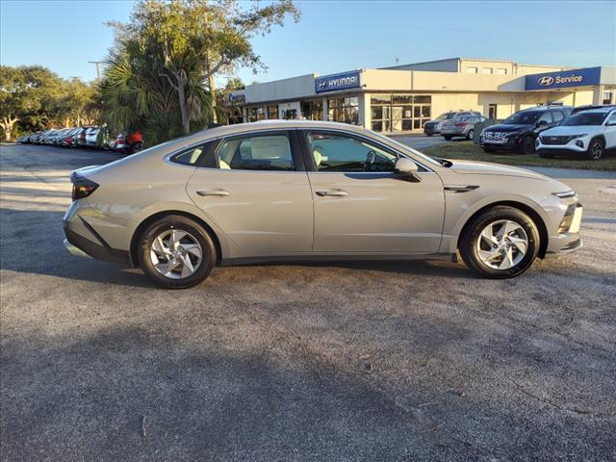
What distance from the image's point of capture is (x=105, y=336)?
395 cm

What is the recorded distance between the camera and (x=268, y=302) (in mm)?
4523

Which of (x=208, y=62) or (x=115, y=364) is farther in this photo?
(x=208, y=62)

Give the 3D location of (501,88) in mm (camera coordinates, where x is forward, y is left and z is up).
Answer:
(44156, -17286, 12739)

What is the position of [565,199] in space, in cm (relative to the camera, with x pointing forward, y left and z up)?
(480, -250, 30)

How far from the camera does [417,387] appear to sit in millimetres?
3059

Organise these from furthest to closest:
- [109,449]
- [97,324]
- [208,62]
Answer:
[208,62], [97,324], [109,449]

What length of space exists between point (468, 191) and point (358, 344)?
195 cm

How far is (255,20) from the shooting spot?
61.8 feet

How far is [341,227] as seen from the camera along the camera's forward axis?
4684 mm

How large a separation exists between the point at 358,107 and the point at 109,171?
35.1 m

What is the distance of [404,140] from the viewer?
30359 mm

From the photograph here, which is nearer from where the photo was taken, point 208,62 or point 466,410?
point 466,410

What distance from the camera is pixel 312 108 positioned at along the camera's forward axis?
140 feet

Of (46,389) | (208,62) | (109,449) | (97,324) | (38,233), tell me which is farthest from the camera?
(208,62)

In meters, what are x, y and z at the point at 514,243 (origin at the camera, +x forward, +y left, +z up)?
(4.77, -1.99, -0.13)

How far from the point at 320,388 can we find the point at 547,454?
1.28 metres

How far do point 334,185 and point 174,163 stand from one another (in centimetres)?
155

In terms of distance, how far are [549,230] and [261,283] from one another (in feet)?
9.36

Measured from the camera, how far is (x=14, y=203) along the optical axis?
10695 mm

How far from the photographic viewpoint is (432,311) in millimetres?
4188

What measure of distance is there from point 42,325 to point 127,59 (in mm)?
16744

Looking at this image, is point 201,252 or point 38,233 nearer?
point 201,252
